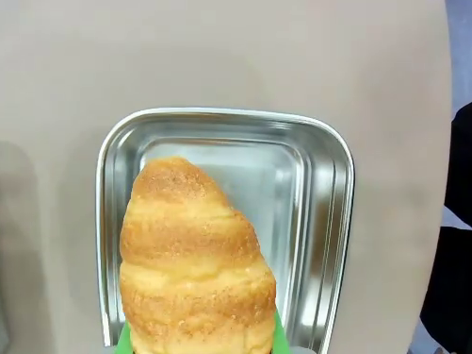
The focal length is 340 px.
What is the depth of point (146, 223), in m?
0.102
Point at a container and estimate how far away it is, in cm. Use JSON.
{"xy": [283, 167], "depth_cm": 20.7}
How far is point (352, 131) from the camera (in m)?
0.205
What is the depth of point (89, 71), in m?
0.197
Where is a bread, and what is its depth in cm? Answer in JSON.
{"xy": [197, 282], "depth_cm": 9.9}
